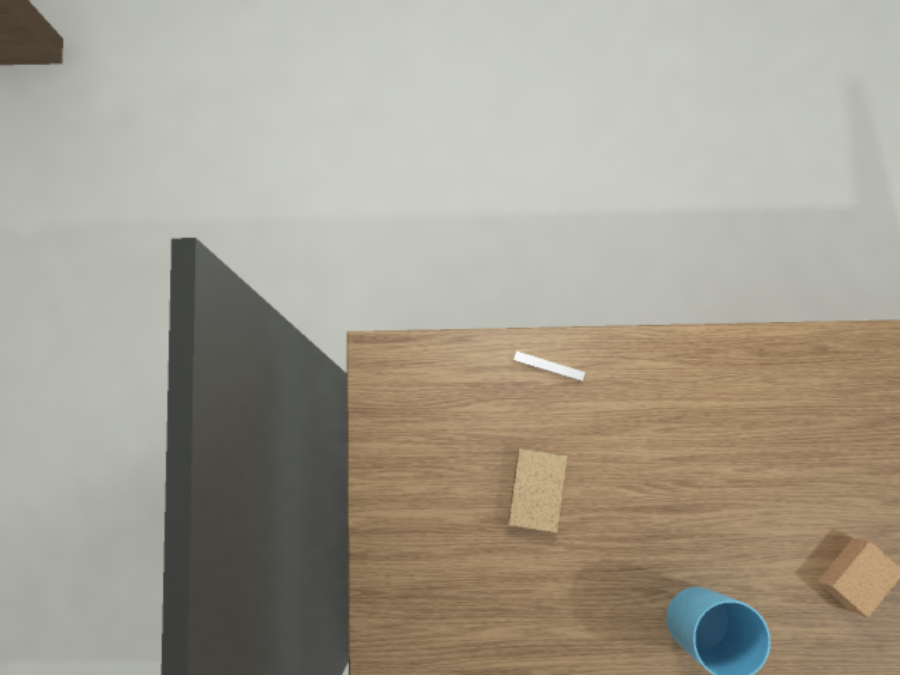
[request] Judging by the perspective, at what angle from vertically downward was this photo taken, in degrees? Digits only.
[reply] 8
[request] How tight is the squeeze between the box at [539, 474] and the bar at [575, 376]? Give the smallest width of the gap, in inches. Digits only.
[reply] 4
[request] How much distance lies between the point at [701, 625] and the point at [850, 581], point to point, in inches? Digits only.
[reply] 7
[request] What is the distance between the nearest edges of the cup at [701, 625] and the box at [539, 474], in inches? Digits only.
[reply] 7
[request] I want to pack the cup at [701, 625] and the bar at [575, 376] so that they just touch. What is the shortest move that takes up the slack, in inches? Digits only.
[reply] 11
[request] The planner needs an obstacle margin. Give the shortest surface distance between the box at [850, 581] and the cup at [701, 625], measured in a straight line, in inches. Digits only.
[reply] 5
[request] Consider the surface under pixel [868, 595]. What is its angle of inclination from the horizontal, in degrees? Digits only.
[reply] 0
